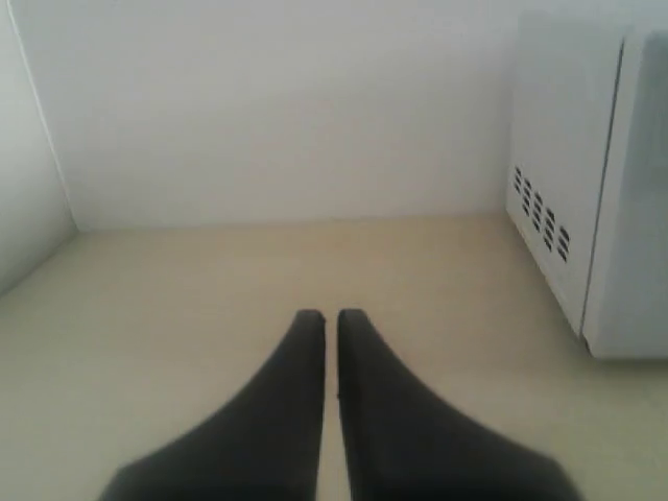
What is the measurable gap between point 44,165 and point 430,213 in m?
0.522

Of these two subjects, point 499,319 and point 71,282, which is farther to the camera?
point 71,282

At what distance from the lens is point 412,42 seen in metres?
0.593

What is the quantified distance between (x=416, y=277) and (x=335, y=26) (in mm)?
301

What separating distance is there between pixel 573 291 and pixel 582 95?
14.8 centimetres

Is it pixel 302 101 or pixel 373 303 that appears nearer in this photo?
pixel 373 303

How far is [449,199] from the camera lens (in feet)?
2.223

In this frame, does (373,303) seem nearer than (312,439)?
No

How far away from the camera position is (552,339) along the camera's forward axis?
0.447 metres

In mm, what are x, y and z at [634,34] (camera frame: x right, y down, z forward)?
(180, -114, 309)

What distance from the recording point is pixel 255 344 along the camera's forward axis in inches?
18.63

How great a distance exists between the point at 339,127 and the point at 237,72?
142 mm

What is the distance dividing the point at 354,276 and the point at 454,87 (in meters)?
0.254

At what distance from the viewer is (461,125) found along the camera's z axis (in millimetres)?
630

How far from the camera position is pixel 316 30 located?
1.965ft

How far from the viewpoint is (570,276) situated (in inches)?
16.11

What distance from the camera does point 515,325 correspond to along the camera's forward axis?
0.471 m

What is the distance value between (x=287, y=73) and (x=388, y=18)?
13.5 cm

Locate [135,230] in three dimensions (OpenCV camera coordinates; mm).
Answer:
(-283, 4, 743)

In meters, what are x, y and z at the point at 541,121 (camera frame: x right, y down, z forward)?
(0.195, -0.099, 0.482)

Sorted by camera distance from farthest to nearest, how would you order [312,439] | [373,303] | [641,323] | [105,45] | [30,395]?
[105,45], [373,303], [30,395], [641,323], [312,439]

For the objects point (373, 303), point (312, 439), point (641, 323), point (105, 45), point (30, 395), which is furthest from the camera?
point (105, 45)

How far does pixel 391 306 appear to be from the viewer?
514 millimetres
